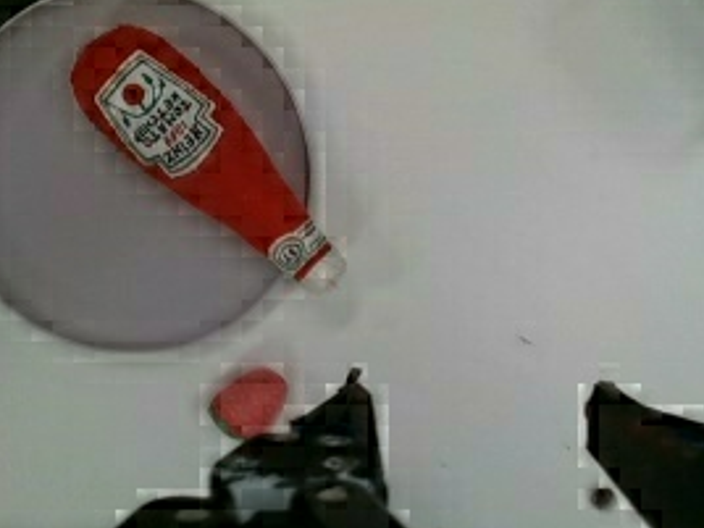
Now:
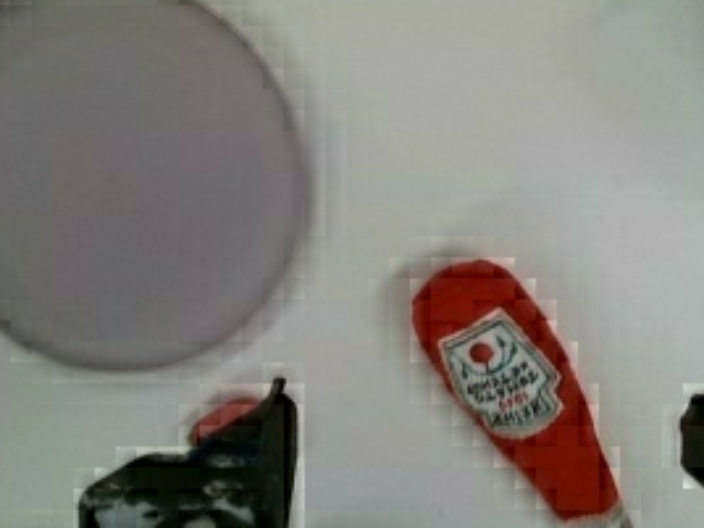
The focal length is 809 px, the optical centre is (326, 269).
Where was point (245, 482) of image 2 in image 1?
on the gripper
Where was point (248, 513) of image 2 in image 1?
on the gripper
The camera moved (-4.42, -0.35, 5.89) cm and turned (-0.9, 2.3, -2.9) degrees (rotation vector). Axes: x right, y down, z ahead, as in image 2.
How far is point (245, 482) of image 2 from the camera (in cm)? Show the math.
Match in image 1: it moves with the camera, so can't triangulate
Depth ≈ 11.8 cm
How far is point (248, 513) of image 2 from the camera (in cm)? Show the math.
Match in image 1: it moves with the camera, so can't triangulate
Depth ≈ 11.0 cm
